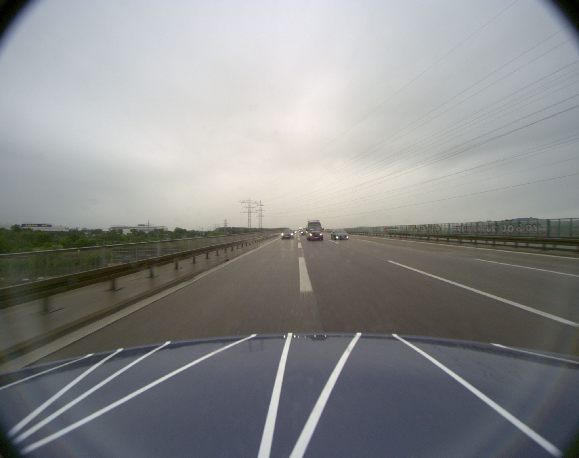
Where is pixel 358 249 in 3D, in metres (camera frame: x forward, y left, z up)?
(14.73, -4.95, -1.32)

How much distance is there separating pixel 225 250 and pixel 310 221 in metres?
21.6

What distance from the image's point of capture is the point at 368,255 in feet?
37.6

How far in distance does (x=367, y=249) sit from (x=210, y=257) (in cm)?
1066

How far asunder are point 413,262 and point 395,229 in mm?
66123

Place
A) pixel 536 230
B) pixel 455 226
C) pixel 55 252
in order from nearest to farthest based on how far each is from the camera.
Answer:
pixel 536 230 < pixel 455 226 < pixel 55 252

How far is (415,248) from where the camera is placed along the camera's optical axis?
14.5 meters

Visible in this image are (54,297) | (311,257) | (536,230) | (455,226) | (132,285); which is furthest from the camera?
(455,226)

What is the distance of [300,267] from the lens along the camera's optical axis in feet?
28.6

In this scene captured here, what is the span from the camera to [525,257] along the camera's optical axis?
9643 millimetres

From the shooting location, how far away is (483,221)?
1410 inches

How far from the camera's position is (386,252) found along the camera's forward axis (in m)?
12.7

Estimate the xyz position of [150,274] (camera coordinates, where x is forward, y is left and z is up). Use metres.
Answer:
(5.83, 4.02, -1.23)

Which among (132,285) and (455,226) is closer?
(132,285)

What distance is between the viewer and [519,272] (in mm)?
6736

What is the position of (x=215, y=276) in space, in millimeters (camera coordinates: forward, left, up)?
(7449, 2738, -1660)

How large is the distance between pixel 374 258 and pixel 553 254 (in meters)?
8.16

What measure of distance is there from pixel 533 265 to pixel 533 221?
32.4 metres

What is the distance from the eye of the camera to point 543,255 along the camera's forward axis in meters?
9.86

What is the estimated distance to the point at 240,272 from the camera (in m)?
8.03

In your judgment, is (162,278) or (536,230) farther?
(536,230)

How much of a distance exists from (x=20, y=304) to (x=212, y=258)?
818cm

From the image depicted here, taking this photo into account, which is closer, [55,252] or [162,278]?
[162,278]
